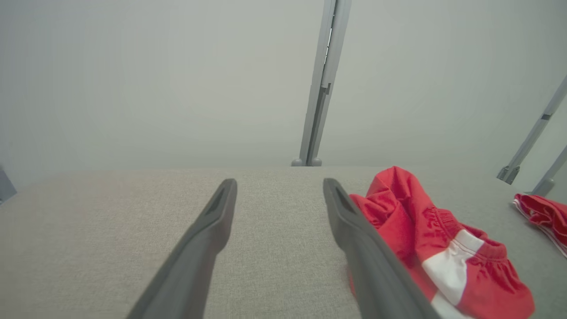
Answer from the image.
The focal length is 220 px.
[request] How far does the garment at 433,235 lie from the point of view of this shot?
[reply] 21.7 cm
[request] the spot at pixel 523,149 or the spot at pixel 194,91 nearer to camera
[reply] The spot at pixel 194,91
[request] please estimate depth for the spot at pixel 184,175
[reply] 39.2 cm
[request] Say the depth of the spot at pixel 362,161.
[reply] 83.2 cm
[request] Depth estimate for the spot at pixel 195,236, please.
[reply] 7.1 cm
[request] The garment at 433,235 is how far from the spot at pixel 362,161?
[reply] 64.0 cm
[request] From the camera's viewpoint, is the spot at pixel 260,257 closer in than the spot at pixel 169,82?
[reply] Yes
